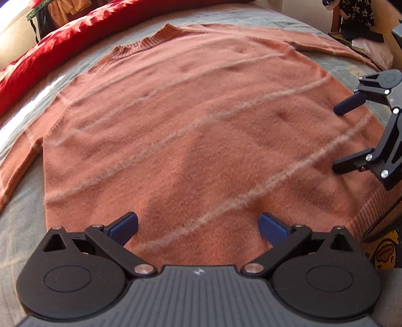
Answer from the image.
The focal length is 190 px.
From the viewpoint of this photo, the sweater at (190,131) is 0.196 m away.
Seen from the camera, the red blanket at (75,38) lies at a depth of 0.394 m.
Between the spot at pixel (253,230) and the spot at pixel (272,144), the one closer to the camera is the spot at pixel (253,230).
